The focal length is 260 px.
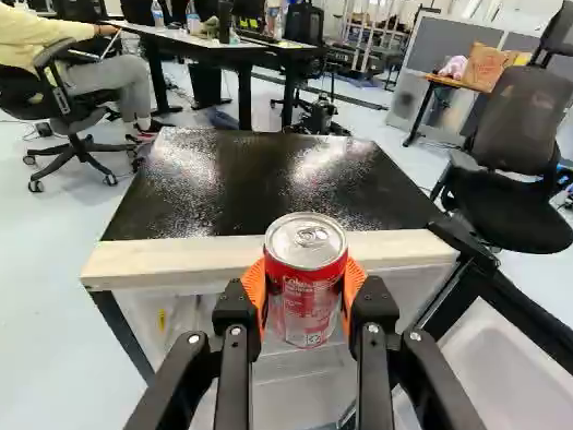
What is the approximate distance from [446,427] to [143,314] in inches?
12.52

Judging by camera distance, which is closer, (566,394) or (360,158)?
(566,394)

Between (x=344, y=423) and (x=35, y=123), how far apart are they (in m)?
3.165

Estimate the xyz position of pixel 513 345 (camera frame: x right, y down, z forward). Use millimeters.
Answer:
(260, 150, 273)

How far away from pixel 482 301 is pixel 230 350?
337mm

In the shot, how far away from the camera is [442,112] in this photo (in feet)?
9.773

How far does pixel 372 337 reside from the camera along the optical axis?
11.8 centimetres

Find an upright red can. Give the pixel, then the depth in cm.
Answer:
(309, 290), 17.1 cm

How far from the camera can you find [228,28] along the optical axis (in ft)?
5.703

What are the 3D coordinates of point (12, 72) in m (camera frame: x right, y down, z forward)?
(-1.367, -0.712, 1.364)

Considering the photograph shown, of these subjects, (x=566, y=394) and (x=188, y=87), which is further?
(x=188, y=87)

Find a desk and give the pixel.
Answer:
(234, 50)

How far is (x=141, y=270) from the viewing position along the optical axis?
0.862 feet

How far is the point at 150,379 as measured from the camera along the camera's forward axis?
389mm

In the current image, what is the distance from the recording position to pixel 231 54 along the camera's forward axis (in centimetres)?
157.9

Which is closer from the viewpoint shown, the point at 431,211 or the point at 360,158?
the point at 431,211

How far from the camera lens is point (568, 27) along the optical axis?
0.950 meters

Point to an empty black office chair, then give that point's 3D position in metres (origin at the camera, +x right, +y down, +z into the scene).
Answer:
[520, 158], at (1.144, -0.277, 1.194)

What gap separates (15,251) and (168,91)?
2.922 m

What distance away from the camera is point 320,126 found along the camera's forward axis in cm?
235.2
